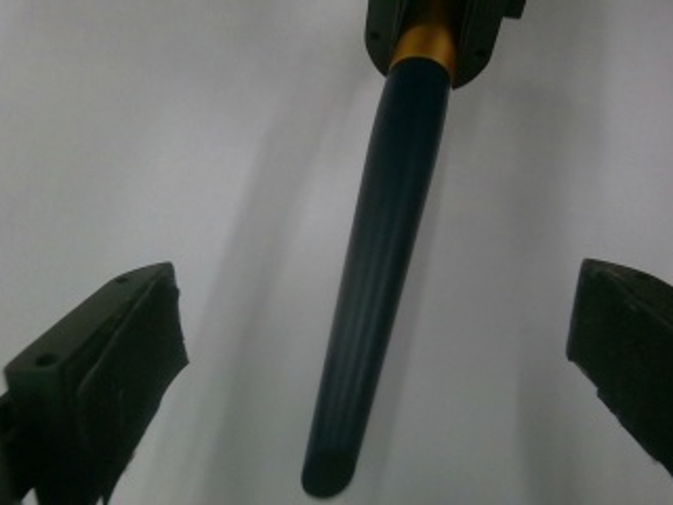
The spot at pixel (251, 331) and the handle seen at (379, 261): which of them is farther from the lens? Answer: the spot at pixel (251, 331)
